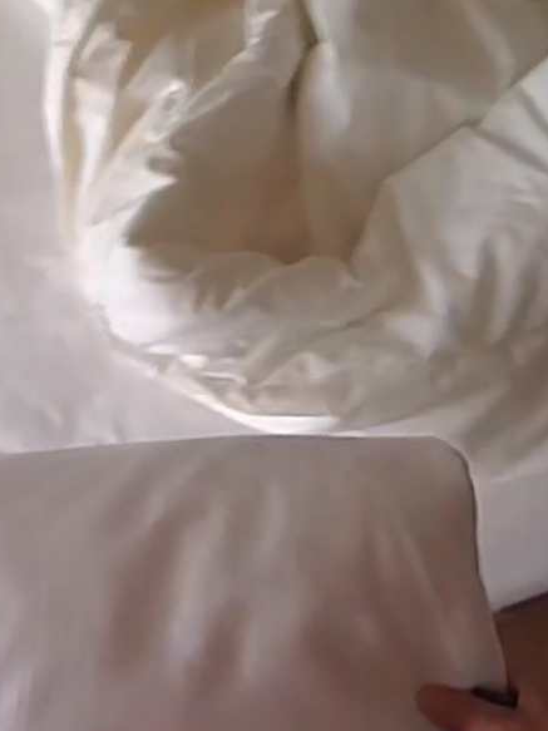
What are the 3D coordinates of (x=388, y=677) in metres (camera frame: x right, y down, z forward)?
(0.058, 0.157, 0.508)

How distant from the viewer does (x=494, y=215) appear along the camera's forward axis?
0.680 metres

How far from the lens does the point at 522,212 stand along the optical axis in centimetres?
66.9

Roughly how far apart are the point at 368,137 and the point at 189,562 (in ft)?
1.185

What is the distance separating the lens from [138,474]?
53.0 cm

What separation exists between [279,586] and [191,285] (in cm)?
23.3

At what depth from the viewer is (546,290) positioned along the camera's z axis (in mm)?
670

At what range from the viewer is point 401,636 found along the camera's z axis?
0.515 metres

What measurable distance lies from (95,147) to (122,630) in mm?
376

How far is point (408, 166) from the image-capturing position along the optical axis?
2.415 feet

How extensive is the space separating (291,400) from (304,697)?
23.3cm

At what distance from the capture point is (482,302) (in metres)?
0.665

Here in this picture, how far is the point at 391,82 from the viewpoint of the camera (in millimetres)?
724

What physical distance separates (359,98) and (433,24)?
0.091 metres

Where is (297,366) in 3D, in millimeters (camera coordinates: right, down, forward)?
(16, 1, 688)

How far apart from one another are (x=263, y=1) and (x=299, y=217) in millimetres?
154

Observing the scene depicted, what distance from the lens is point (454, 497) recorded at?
0.536 m

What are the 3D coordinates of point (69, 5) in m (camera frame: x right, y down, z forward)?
(-0.144, -0.254, 0.706)
